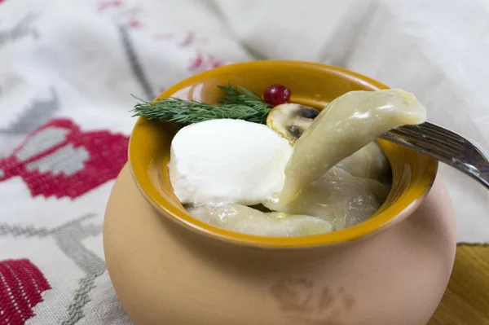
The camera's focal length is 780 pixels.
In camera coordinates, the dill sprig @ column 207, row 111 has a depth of 0.310 metres.
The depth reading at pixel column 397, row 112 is 0.250 metres.
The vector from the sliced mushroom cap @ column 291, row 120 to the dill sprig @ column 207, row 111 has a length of 0.034 metres.
